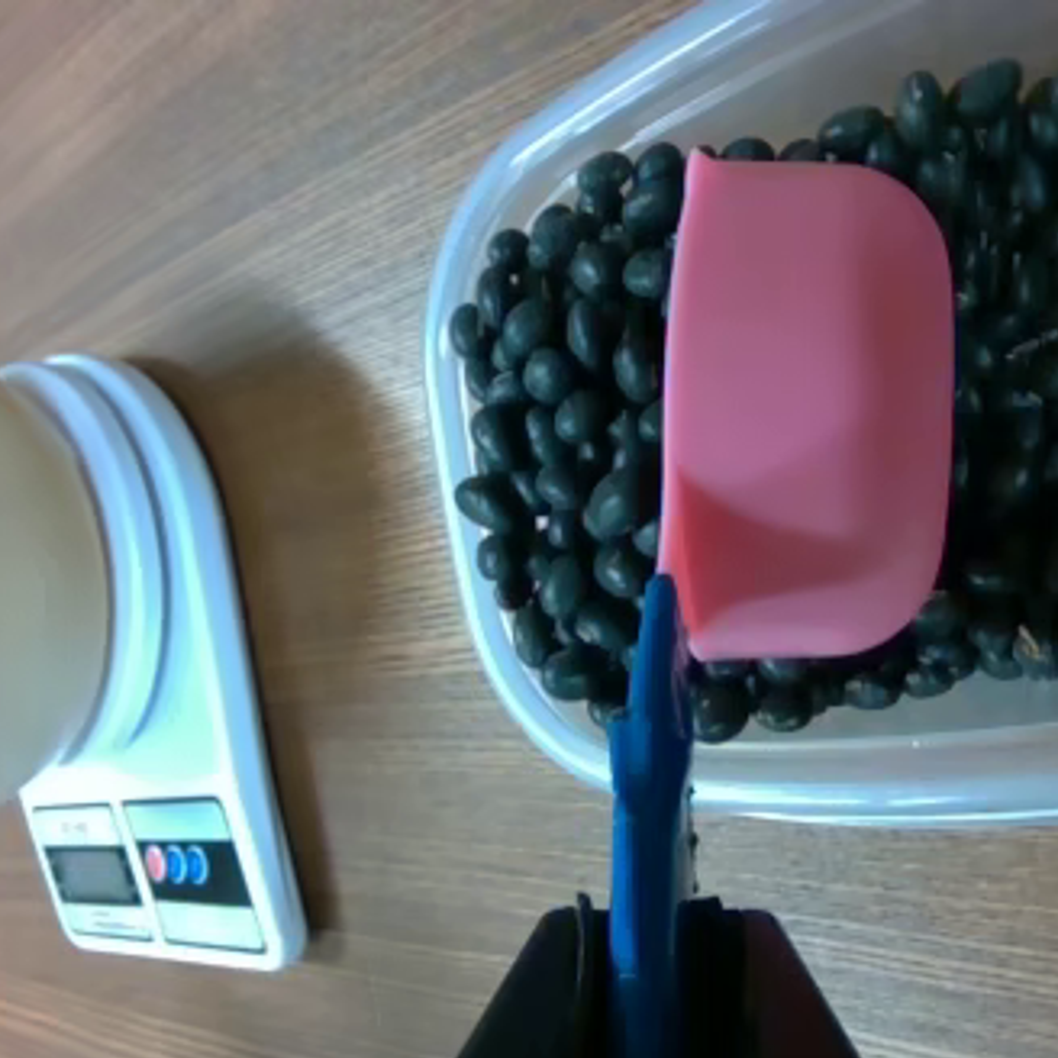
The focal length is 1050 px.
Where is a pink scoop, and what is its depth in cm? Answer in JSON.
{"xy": [811, 343], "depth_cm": 13.1}
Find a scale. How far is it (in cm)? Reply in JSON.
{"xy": [149, 804], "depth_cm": 36.0}
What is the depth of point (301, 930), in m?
0.343
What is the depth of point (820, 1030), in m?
0.070
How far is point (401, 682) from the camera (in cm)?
31.3
